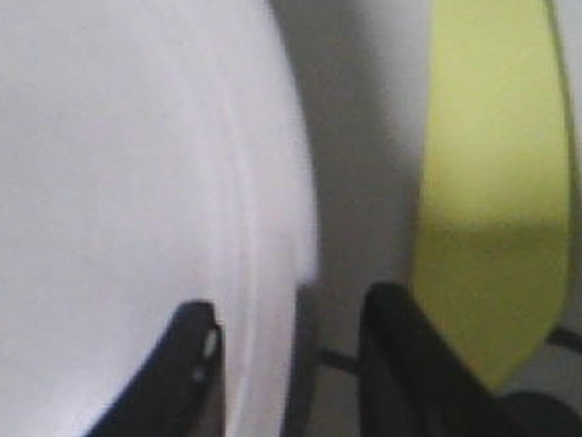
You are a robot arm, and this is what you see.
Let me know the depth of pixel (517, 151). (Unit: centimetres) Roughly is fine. 14
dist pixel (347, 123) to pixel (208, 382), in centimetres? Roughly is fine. 6
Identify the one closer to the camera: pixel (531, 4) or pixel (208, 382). pixel (208, 382)
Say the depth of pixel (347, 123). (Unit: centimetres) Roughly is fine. 16
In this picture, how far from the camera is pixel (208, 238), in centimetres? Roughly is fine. 16
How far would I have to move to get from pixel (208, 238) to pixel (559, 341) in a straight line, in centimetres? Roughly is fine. 6
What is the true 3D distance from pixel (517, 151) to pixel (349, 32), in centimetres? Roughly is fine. 3
